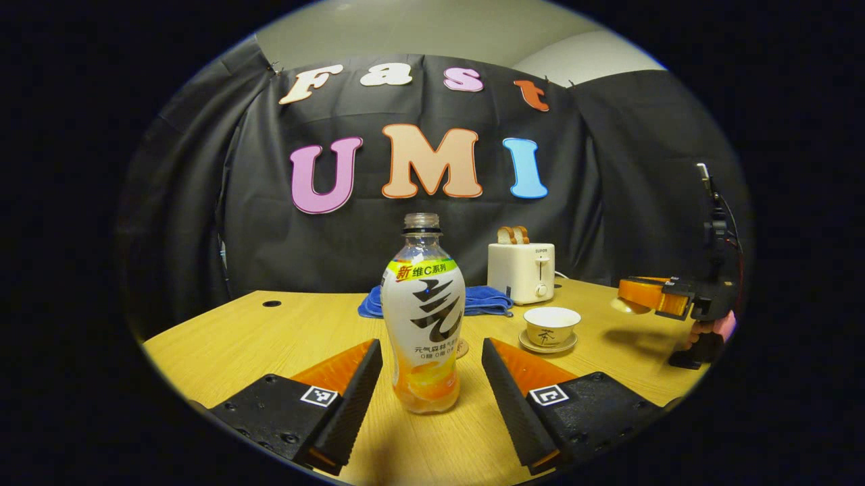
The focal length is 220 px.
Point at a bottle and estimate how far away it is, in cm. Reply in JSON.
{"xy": [422, 281], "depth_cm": 13.2}
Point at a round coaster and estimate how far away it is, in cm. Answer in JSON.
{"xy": [527, 343], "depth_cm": 29.2}
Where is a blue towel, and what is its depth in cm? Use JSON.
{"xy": [488, 301], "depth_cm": 50.7}
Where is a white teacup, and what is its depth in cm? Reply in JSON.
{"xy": [551, 321], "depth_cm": 29.6}
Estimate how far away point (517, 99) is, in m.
0.839
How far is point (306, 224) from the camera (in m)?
0.738
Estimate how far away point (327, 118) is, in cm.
69.9
